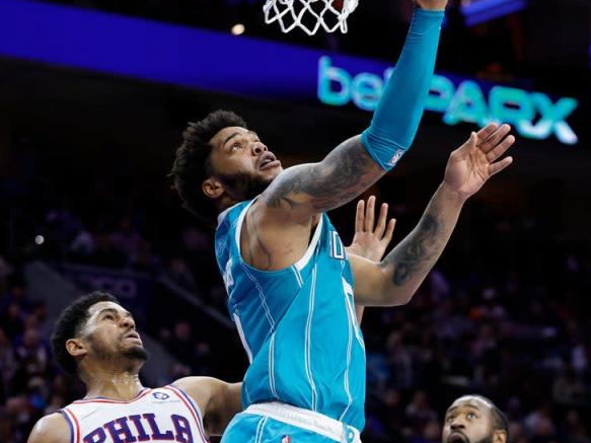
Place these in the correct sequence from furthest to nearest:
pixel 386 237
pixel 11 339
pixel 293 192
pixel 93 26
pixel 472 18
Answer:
pixel 472 18 → pixel 93 26 → pixel 11 339 → pixel 386 237 → pixel 293 192

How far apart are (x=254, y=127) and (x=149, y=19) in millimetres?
3811

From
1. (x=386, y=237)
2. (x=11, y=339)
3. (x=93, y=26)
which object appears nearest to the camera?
(x=386, y=237)

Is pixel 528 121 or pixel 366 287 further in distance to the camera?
pixel 528 121

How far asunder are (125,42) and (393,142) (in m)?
14.5

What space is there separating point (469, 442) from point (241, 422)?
75.6 inches

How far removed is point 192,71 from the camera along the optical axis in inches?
740

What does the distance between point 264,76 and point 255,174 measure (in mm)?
14488

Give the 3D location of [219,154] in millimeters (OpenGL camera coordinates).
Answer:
(-234, 206, -4790)

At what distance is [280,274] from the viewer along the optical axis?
14.6ft

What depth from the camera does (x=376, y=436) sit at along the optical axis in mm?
14460

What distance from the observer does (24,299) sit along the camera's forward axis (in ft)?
51.0

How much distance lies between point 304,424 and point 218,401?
87 cm

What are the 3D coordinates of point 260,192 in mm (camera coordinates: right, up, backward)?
(-108, 90, -4747)

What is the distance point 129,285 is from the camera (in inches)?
669

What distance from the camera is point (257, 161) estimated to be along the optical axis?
4.77 meters

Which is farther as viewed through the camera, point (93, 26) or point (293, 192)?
point (93, 26)

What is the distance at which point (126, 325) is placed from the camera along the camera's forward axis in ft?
17.3

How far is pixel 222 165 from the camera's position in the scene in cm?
477

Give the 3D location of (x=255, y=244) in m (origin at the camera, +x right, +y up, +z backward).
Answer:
(-0.11, -0.07, -4.47)

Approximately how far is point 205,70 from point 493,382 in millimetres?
5166

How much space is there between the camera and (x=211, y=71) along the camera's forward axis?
18.9m

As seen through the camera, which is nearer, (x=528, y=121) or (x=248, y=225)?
(x=248, y=225)
